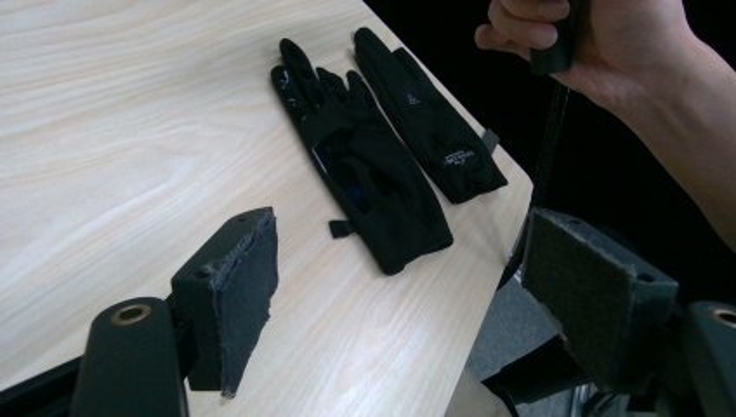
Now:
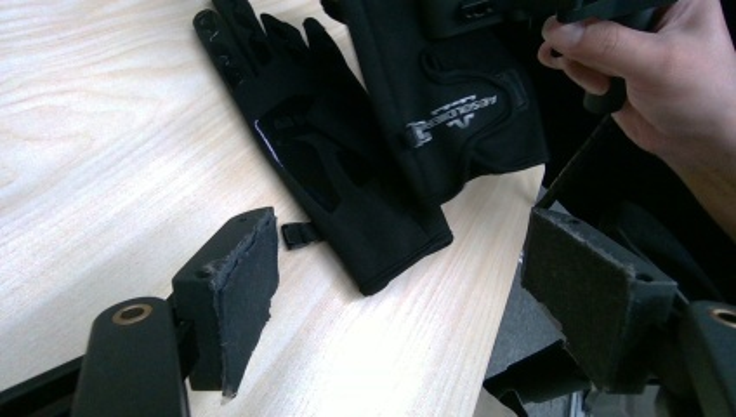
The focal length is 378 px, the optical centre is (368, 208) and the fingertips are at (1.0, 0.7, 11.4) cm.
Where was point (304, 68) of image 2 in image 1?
[348, 108]
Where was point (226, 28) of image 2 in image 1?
[293, 79]
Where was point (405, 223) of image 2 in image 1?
[418, 225]
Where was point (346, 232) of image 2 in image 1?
[375, 228]
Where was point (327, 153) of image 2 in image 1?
[362, 172]
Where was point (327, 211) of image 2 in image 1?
[362, 212]
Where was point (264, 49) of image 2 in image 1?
[319, 94]
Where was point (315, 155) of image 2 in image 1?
[353, 172]
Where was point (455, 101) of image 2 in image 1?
[454, 153]
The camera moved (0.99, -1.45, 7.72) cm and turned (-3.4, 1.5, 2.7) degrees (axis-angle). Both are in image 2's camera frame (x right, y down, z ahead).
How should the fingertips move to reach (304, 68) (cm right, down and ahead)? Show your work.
In image 1: (348, 108)
Lens distortion: small
Without the rotation = (348, 108) rotated by (3.4, -1.5, -2.7) degrees = (332, 85)
Parallax in x = 332 - 304 = 28 px
Pixels from centre = 332 - 368 = -36 px
Depth = (focal length * move right - pixels from centre * move ahead) / parallax = (378 * 0.99 - (-36) * 7.72) / 28 = (374.22 - (-277.92)) / 28 = 652.14 / 28 = 23.3 cm
Right of the camera = (x - centre x) * depth / focal length = (304 - 368) * 23.3 / 378 = -3.9 cm
Down from the camera = (y - centre y) * depth / focal length = (68 - 208) * 23.3 / 378 = -8.6 cm
Offset = (right, down, depth) - fingertips = (-3.9, -8.6, 23.3) - (1.0, 0.7, 11.4) = (-4.9, -9.3, 11.9) cm
Between the fingers? no
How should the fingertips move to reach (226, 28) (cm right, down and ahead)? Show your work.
In image 1: (293, 79)
Lens distortion: small
Without the rotation = (293, 79) rotated by (3.4, -1.5, -2.7) degrees = (274, 57)
Parallax in x = 274 - 226 = 48 px
Pixels from centre = 274 - 368 = -94 px
Depth = (focal length * move right - pixels from centre * move ahead) / parallax = (378 * 0.99 - (-94) * 7.72) / 48 = (374.22 - (-725.68)) / 48 = 1099.9 / 48 = 22.9 cm
Right of the camera = (x - centre x) * depth / focal length = (226 - 368) * 22.9 / 378 = -8.6 cm
Down from the camera = (y - centre y) * depth / focal length = (28 - 208) * 22.9 / 378 = -10.9 cm
Offset = (right, down, depth) - fingertips = (-8.6, -10.9, 22.9) - (1.0, 0.7, 11.4) = (-9.6, -11.6, 11.5) cm
Between the fingers? no
